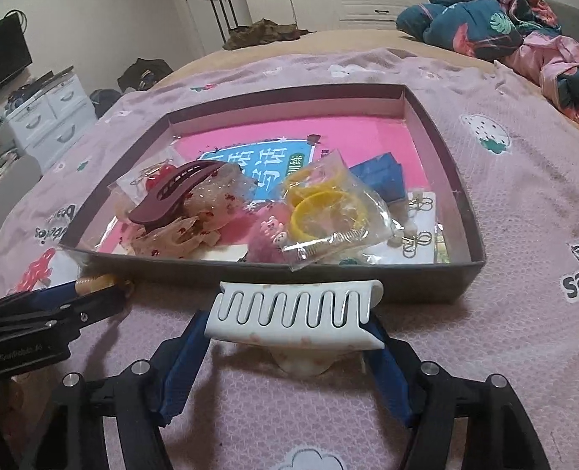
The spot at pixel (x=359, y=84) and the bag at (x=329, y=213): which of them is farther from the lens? spot at pixel (x=359, y=84)
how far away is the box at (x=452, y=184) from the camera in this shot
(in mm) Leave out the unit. 135
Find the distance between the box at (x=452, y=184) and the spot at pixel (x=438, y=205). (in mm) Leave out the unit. 21
